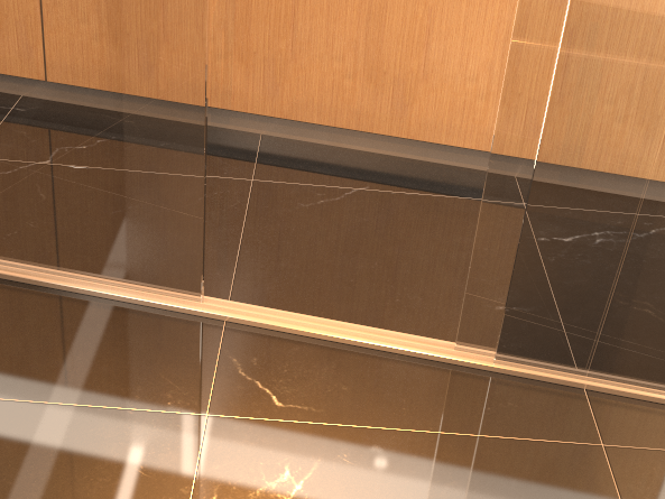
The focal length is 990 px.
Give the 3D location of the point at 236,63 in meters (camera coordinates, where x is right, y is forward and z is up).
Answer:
(-0.37, 3.81, 0.71)

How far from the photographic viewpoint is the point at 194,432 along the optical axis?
2415mm

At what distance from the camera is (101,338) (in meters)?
2.71

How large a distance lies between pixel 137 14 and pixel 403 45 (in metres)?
1.38

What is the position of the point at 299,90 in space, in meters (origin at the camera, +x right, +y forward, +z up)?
(-0.12, 3.81, 0.61)

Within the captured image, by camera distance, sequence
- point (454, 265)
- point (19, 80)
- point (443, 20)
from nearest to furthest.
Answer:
point (19, 80) → point (454, 265) → point (443, 20)

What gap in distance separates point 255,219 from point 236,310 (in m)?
0.59

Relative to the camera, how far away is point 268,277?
3.06 metres

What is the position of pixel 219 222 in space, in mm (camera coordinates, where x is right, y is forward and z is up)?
(-379, 3332, 90)

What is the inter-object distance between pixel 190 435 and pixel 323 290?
2.51 ft

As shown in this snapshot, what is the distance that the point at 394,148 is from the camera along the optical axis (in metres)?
3.90

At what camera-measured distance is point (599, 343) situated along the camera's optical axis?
8.66 ft

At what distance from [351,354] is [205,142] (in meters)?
0.70

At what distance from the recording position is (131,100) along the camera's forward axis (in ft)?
8.56

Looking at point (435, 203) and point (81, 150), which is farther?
point (435, 203)

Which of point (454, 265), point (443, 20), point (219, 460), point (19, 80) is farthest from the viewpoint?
point (443, 20)

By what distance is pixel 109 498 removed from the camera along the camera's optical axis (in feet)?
7.22

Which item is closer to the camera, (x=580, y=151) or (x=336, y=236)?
(x=580, y=151)

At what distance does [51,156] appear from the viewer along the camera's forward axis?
274cm

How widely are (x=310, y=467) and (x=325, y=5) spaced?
1903 millimetres

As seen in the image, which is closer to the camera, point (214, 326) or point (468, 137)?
point (214, 326)

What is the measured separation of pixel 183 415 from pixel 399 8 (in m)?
1.80

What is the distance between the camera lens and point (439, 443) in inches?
96.7
